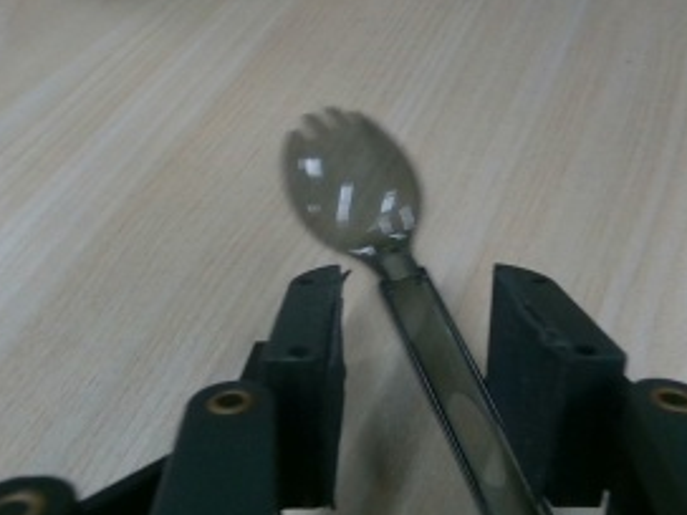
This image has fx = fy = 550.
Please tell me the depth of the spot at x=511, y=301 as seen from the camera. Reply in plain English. Somewhere near 8.3 centimetres.
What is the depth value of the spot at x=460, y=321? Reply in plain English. Around 11.2 centimetres.
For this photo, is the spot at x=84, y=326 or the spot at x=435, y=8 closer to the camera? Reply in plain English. It's the spot at x=84, y=326.
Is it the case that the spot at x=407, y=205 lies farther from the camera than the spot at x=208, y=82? no
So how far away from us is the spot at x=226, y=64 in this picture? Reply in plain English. It's 16.0 centimetres away.
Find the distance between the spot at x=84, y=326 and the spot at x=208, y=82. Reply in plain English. It comes to 7.5 centimetres.
